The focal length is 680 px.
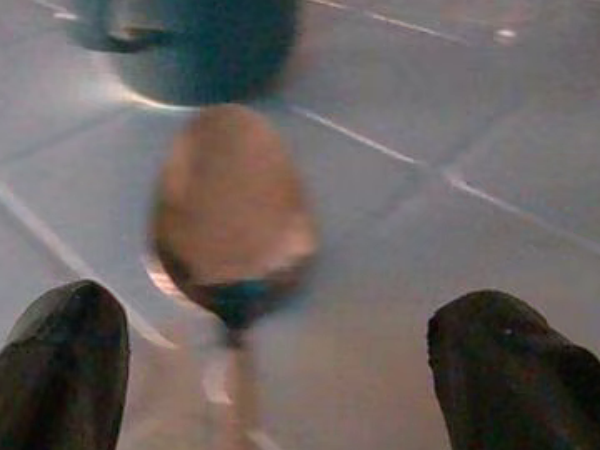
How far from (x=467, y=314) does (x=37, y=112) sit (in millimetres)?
175

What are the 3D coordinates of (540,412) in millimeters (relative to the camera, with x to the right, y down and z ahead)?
(25, 19, 72)

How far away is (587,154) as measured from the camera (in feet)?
0.700

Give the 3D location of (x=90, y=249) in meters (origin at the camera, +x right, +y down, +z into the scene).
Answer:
(-0.051, 0.006, 0.160)

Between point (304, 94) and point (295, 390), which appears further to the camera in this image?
point (304, 94)

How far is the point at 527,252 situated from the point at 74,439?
0.130m

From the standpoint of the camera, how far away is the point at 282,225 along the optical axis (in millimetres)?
160

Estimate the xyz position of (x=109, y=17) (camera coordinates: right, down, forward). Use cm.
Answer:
(-6.0, -6.5, 21.3)

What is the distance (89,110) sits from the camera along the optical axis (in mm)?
222

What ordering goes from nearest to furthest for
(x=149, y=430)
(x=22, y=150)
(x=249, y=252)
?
(x=149, y=430) → (x=249, y=252) → (x=22, y=150)

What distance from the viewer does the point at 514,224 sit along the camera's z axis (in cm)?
18.1

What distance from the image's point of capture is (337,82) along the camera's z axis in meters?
0.255

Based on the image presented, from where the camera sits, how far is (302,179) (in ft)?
0.651

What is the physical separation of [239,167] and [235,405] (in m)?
0.064

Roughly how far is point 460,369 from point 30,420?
0.056 meters

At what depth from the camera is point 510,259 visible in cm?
16.9

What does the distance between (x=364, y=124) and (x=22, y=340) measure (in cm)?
16.7

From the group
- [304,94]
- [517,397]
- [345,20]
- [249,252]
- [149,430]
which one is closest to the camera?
[517,397]

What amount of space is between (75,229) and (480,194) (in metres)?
0.109

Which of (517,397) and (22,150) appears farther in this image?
(22,150)

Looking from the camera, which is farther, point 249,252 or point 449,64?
point 449,64

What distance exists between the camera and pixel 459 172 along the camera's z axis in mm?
202

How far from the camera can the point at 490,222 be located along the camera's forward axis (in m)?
0.181
